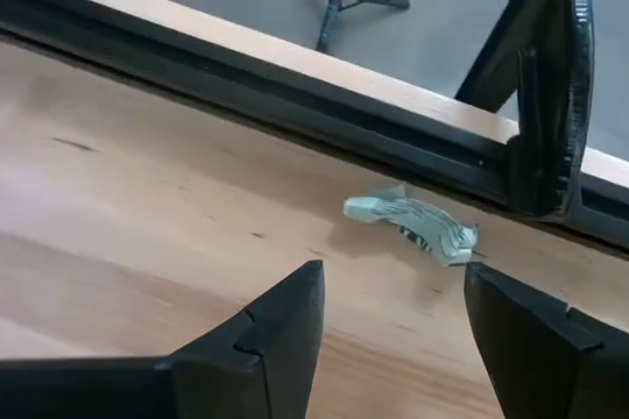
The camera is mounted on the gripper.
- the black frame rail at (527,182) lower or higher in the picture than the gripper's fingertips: higher
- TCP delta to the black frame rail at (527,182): 1.6 inches right; 0.9 inches up; 0.8 inches forward
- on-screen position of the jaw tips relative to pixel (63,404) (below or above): above
